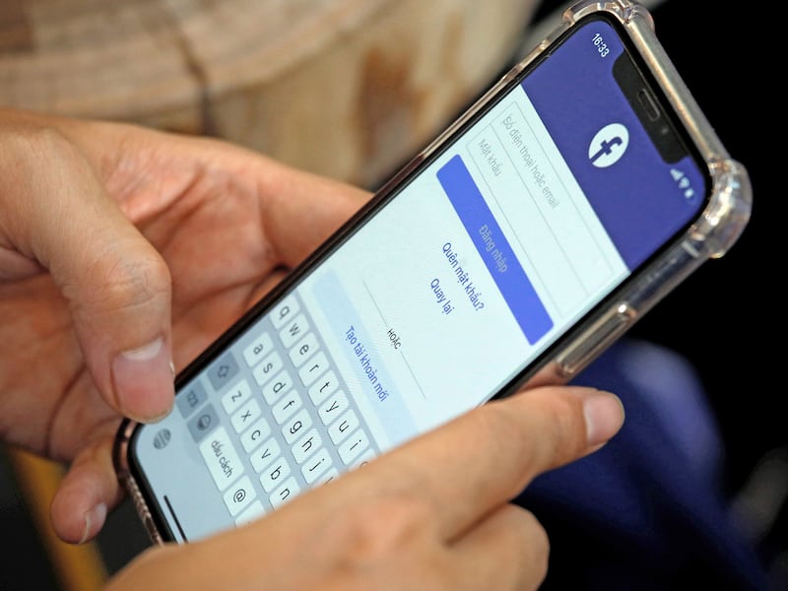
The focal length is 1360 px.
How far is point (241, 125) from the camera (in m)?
0.347
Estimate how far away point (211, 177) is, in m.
0.327
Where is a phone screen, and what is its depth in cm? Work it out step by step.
Location: (433, 290)
Endpoints: (158, 514), (662, 104)
Size in the image = sqrt((662 - 158)**2 + (514 - 104)**2) = 650 px
True size ~ 13.0 cm
Depth = focal length * true size / size in the image = 1360 * 13.0 / 650 = 27.2 cm
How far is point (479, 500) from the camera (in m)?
0.222
